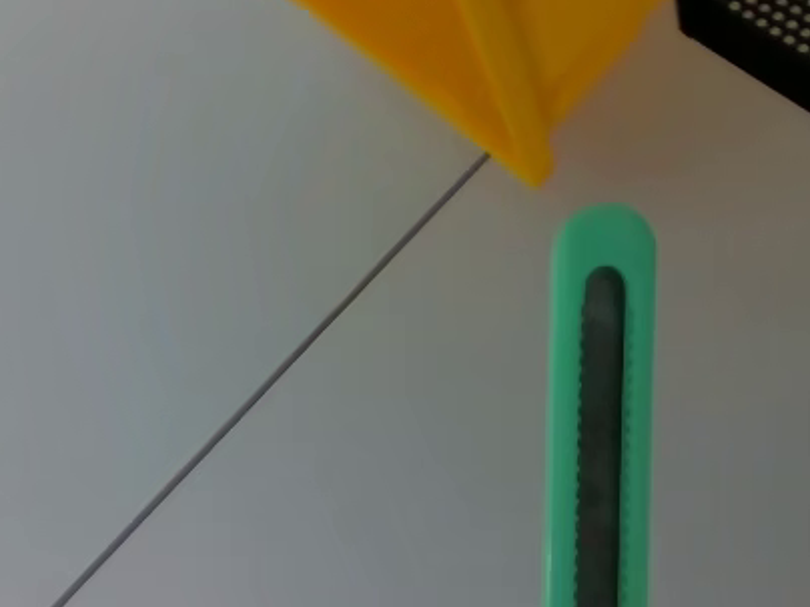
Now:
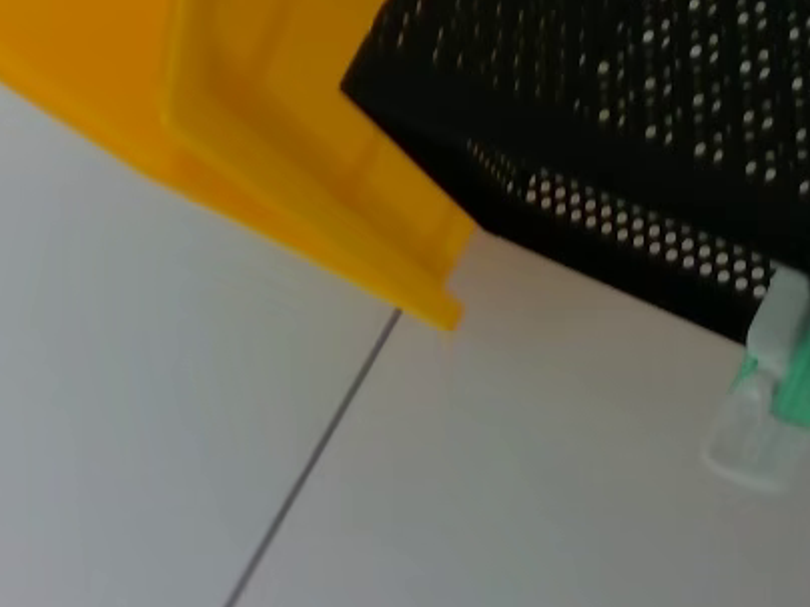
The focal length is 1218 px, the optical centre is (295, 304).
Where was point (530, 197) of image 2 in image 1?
[736, 4]
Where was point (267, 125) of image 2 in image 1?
out of view
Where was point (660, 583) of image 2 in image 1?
[671, 466]
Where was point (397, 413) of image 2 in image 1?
[451, 263]
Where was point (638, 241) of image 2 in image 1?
out of view
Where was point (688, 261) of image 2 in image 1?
out of view
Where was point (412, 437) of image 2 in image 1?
[460, 288]
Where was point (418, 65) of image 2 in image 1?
out of view
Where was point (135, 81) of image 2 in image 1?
out of view
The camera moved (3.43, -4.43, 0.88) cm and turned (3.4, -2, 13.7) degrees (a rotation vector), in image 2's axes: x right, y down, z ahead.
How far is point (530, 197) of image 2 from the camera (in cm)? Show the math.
Same point in image 1: (736, 4)
Lens distortion: small
Corrected for the turn = (736, 4) rotated by (-3.4, 2, -13.7) degrees = (702, -24)
Disparity in y = -24 - 197 = -221 px
Pixels from centre = -24 - 304 = -328 px
Depth = (focal length * move down - pixels from centre * move ahead) / disparity = (1218 * (-4.43) - (-328) * 0.88) / (-221) = (-5395.74 - (-288.64)) / (-221) = -5107.1 / (-221) = 23.1 cm
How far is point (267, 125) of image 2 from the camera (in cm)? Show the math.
Same point in image 1: out of view, so can't triangulate
Estimated depth ~ 26.8 cm
